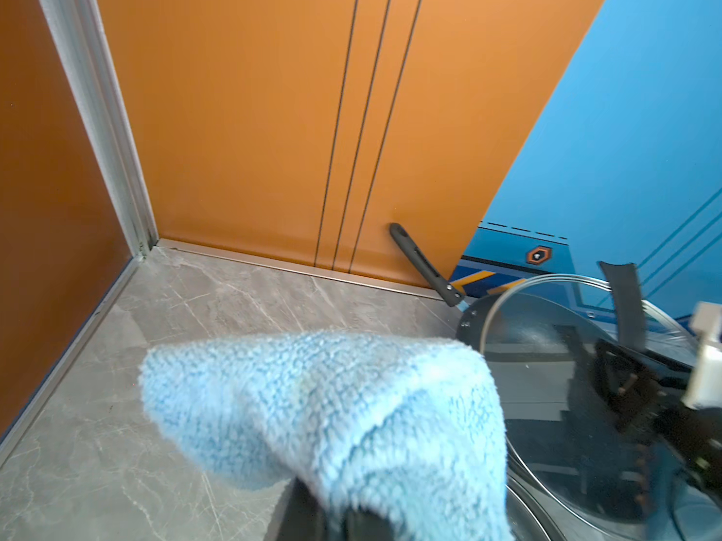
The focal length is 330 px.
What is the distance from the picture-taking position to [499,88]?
1.474 feet

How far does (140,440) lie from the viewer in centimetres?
38.6

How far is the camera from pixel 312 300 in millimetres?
589

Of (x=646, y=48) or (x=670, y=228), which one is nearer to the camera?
(x=646, y=48)

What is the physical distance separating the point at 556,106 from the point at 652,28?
4.28 inches

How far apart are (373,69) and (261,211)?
29.1 cm

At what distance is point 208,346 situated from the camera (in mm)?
91

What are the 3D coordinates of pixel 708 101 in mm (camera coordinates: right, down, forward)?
(450, -206, 464)

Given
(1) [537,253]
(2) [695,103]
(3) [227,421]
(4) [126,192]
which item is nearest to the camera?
(3) [227,421]

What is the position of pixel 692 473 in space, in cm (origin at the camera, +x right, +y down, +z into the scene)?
(28.5, 16.5, 30.7)

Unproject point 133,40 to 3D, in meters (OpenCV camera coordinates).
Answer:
(-0.301, -0.285, 0.407)

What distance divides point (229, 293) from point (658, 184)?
0.708 m

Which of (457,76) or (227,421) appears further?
(457,76)

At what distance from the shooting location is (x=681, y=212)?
0.578 metres

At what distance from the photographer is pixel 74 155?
42.8 cm

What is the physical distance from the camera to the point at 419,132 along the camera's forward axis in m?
0.488

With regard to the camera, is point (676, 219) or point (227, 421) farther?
point (676, 219)

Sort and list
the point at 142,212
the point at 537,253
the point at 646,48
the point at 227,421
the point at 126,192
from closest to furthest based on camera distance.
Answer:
the point at 227,421 → the point at 646,48 → the point at 126,192 → the point at 142,212 → the point at 537,253

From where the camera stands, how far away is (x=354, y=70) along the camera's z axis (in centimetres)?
43.5

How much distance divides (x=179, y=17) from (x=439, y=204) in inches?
17.52

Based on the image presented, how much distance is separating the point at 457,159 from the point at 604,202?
25.9 cm

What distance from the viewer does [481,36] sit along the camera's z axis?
0.410 meters

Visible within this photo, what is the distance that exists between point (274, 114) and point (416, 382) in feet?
1.575
